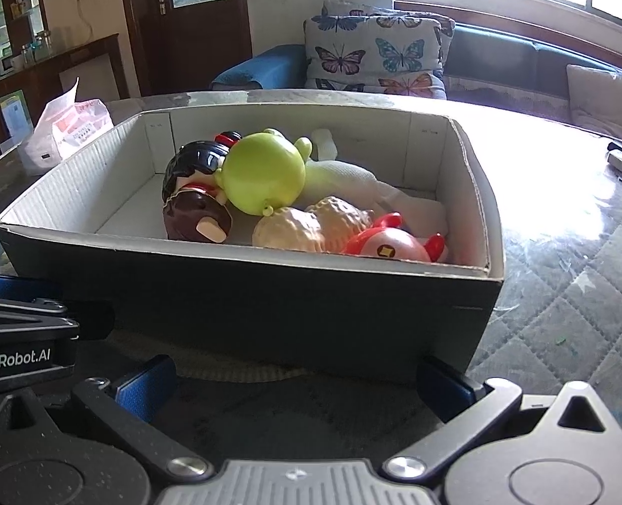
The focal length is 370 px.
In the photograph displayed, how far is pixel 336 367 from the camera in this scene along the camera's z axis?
167 millimetres

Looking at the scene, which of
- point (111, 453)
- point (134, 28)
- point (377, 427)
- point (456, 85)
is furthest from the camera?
point (134, 28)

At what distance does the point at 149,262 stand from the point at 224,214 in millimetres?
84

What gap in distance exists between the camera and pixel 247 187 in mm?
203

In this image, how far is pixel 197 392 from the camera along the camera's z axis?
0.168 metres

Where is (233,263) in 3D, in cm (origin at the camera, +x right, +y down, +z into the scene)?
(-2.8, 0.4, 13.4)

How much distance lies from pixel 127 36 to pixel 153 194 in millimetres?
2348

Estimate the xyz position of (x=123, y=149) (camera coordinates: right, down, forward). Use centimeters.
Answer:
(-16.6, -9.4, 29.5)

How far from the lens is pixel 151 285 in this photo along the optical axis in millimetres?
155

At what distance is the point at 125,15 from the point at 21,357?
8.476 ft

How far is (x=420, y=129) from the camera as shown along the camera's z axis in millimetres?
268

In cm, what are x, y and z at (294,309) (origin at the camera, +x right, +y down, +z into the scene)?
(-0.6, 2.2, 14.4)

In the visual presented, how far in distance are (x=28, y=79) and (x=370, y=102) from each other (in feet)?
6.726

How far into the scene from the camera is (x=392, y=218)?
7.38 inches

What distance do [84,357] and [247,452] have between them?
11.5 centimetres

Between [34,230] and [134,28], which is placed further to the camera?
[134,28]

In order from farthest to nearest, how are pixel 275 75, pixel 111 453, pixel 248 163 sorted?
pixel 275 75 → pixel 248 163 → pixel 111 453

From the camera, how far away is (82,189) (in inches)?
9.96

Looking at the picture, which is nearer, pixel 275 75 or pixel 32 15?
pixel 275 75

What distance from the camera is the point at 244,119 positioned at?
29.6 centimetres

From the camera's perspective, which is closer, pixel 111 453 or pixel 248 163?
pixel 111 453

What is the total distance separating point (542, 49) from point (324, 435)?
1954 millimetres

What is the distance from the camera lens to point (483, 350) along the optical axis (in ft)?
0.592
